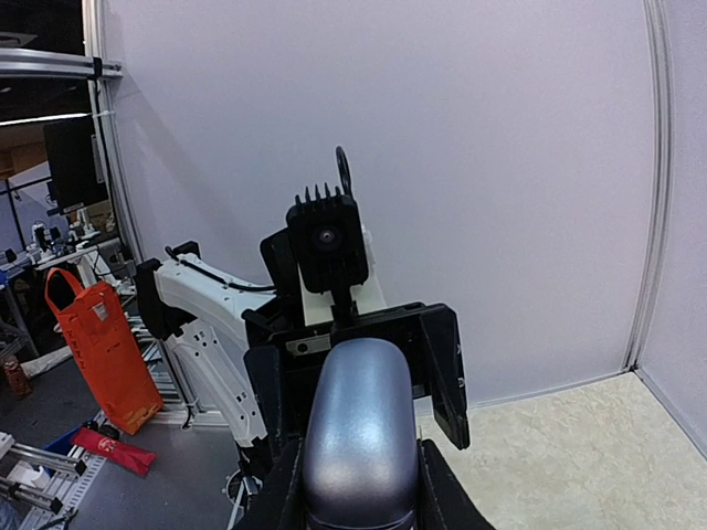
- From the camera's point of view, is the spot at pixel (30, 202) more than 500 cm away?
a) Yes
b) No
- b
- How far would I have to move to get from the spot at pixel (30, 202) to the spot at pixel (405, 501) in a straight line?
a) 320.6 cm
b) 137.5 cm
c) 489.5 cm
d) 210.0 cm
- c
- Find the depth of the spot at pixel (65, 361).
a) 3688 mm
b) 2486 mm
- b
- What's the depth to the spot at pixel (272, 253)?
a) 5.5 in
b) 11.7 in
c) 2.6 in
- b
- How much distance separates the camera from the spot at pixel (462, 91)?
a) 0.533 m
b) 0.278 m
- a
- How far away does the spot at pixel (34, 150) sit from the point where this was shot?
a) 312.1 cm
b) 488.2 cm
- a
